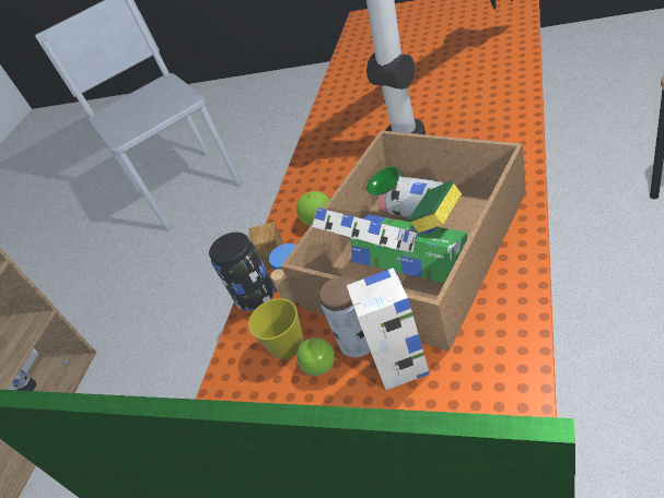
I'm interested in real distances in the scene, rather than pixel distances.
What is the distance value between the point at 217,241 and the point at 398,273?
34.4cm

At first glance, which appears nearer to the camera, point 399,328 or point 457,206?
point 399,328

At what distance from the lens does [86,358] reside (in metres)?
2.263

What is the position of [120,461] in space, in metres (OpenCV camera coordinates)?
(-0.234, 0.236, 0.671)

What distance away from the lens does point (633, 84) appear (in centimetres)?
254.7

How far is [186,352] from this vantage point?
85.31 inches

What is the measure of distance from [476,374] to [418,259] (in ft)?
0.747

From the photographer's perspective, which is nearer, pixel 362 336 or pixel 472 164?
pixel 362 336

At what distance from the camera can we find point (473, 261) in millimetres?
1008

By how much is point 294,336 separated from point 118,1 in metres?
2.061

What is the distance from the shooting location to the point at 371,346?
891 mm

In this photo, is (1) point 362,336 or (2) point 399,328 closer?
(2) point 399,328

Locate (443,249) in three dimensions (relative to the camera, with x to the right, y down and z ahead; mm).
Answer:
(190, 1, 1032)

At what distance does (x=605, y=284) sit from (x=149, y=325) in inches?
63.74

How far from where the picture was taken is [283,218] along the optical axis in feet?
4.435

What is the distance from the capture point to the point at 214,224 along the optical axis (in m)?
2.655

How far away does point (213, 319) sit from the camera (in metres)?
2.246
